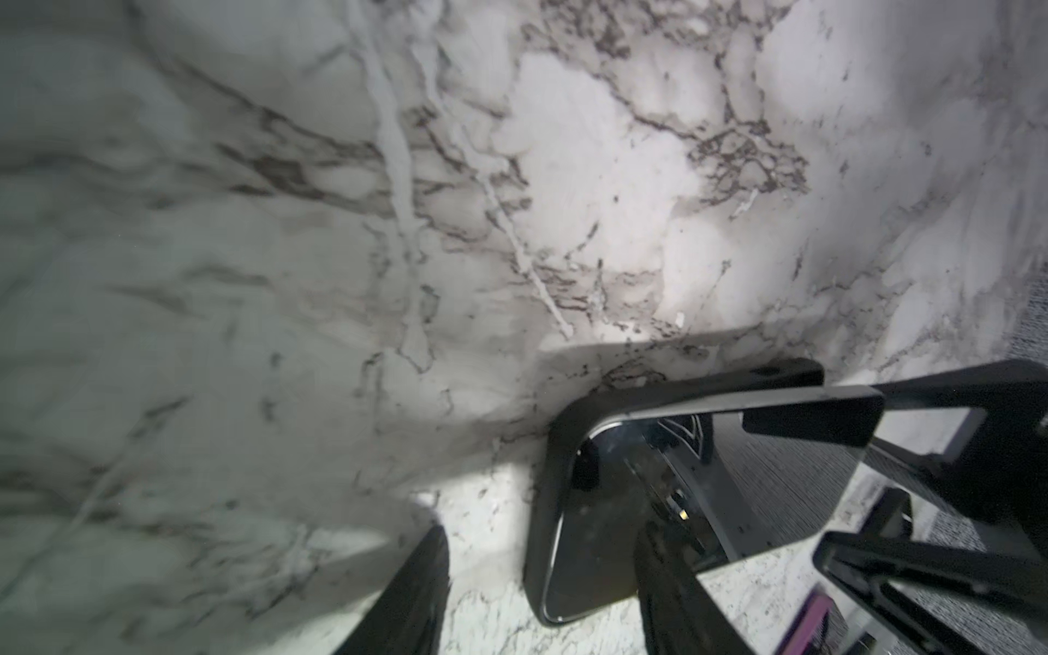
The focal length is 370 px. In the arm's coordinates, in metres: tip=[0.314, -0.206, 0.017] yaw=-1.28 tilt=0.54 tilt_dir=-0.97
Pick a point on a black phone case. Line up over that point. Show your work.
Black phone case: at (545, 511)
Going straight down, the gripper lands at: (509, 510)
Offset right in the picture ≈ 0.009 m
Offset up in the picture ≈ 0.002 m
Picture right, in the arm's axes = (cos(yaw), sin(yaw)) = (cos(-1.28), sin(-1.28)) = (0.287, -0.958)
Picture up, in the arm's axes = (-sin(yaw), cos(yaw)) = (0.958, 0.287)
Move = offset right × picture right + offset up × picture up = 0.009 × (0.287, -0.958) + 0.002 × (0.958, 0.287) = (0.004, -0.008) m
Goal = tip + move = (0.314, -0.206) + (0.004, -0.008) = (0.318, -0.214) m
Distance to move = √(0.004² + (-0.008)²) = 0.009 m
Lined up before moving (within 0.02 m)? 0.009 < 0.02, so yes
